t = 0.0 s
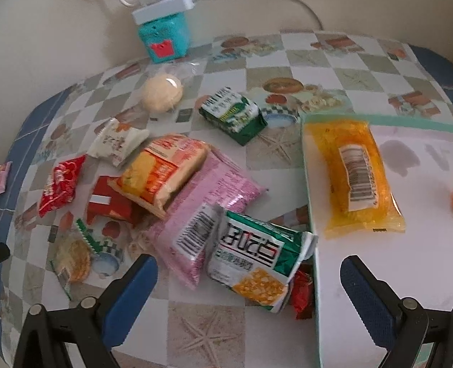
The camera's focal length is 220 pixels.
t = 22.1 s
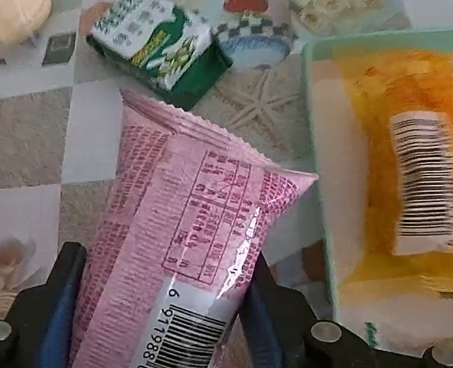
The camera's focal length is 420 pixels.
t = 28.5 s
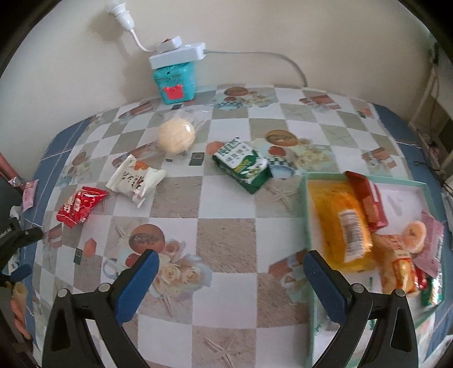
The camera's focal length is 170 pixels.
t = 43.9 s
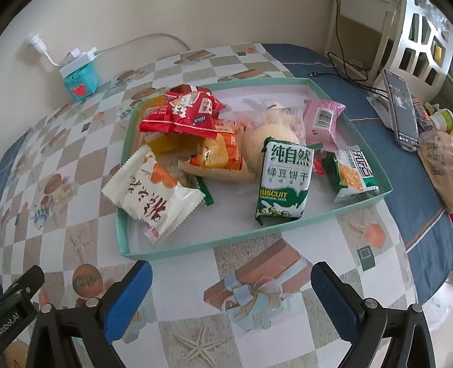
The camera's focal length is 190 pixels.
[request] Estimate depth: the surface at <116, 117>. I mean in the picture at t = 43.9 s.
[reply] about 297 millimetres
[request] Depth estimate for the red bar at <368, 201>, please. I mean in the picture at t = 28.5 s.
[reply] about 153 millimetres
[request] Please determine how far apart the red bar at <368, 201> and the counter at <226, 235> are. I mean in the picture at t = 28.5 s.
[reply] about 170 millimetres
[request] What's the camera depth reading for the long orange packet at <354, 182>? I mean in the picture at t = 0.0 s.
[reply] about 139 millimetres
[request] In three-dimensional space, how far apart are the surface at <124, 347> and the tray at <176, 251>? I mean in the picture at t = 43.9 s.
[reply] about 122 millimetres
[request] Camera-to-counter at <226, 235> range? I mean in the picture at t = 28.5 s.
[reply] about 190 millimetres
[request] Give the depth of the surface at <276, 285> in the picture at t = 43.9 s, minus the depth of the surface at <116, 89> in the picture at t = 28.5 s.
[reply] -183 millimetres
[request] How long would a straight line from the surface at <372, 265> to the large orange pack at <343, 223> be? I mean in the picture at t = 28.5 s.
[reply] about 72 millimetres
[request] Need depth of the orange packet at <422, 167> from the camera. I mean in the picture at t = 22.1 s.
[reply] about 135 millimetres
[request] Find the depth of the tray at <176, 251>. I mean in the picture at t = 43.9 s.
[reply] about 145 millimetres
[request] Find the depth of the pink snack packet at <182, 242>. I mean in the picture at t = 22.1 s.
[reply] about 96 millimetres
